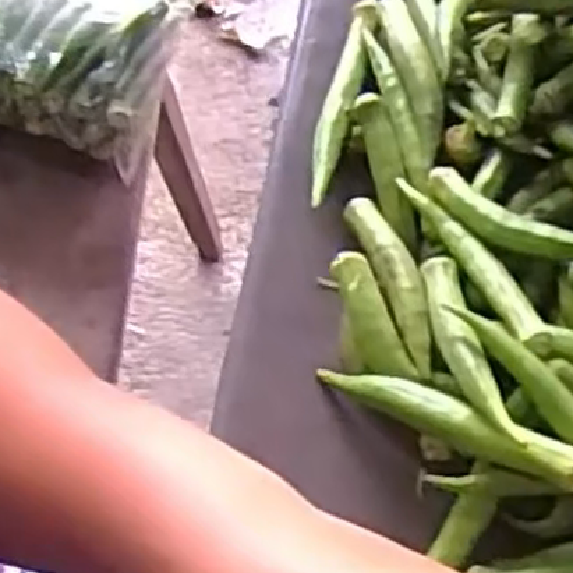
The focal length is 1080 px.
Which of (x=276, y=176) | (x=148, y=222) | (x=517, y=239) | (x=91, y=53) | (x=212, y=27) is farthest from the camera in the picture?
(x=212, y=27)

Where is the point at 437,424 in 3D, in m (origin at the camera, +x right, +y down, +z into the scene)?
(0.068, 0.062, 0.492)

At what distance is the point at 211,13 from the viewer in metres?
1.588

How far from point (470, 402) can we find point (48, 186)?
539 mm

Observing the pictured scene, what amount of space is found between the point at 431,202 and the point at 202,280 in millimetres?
867

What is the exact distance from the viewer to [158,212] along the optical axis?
4.518 ft

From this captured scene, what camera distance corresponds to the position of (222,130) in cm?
151.0

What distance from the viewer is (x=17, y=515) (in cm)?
34.3

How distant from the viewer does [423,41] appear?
58.8cm

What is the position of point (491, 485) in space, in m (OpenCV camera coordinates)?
(0.090, 0.088, 0.479)

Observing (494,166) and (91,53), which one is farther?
(91,53)

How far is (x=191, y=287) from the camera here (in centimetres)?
139.3

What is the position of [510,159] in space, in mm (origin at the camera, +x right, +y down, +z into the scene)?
(114, -64, 554)

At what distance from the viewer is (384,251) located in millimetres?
545

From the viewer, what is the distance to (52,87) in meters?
0.845

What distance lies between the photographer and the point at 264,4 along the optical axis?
5.179 ft

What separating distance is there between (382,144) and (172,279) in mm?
842

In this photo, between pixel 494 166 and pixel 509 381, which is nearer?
pixel 509 381

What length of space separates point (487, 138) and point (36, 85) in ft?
1.416

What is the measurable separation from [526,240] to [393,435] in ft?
0.371

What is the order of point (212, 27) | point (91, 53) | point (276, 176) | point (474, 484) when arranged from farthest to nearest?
point (212, 27) > point (91, 53) > point (276, 176) > point (474, 484)

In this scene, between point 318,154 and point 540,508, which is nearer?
point 540,508

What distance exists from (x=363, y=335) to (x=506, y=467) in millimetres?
94
